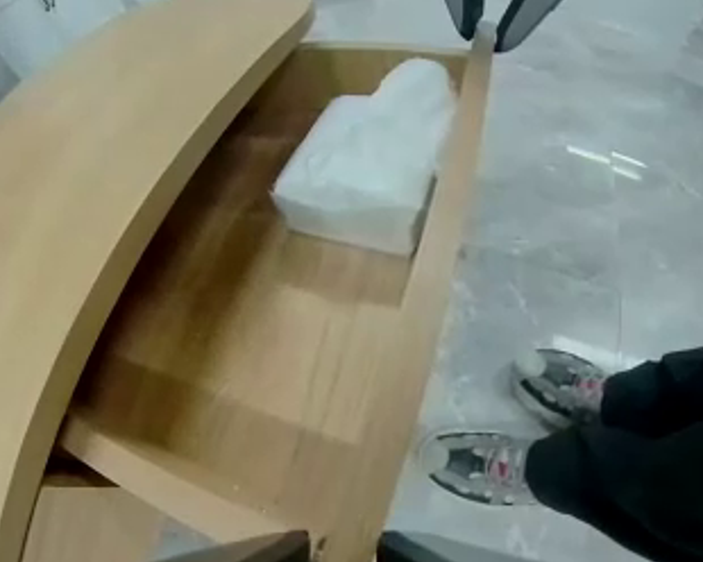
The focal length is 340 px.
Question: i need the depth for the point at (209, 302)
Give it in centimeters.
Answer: ~18.5cm.

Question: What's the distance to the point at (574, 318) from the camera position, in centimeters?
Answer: ~55.0cm.

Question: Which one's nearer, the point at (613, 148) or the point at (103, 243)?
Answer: The point at (103, 243).

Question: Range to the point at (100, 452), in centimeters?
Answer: ~11.0cm.

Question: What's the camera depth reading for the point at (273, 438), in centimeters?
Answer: ~14.2cm.

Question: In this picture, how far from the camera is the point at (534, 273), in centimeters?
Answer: ~60.2cm.

